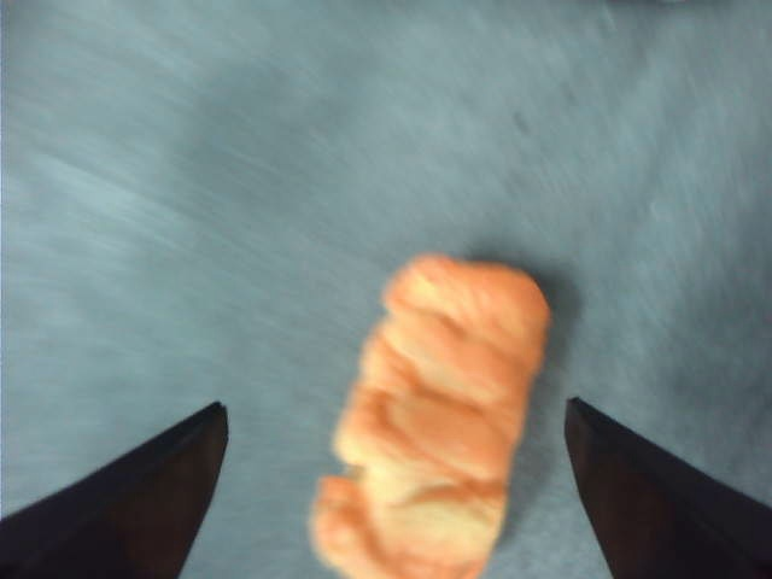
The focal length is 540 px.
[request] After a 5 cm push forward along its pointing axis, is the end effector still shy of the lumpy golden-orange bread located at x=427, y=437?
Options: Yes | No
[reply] No
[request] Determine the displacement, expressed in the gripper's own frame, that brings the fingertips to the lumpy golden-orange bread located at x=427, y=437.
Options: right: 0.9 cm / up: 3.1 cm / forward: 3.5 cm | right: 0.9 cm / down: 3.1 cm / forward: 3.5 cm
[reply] right: 0.9 cm / down: 3.1 cm / forward: 3.5 cm
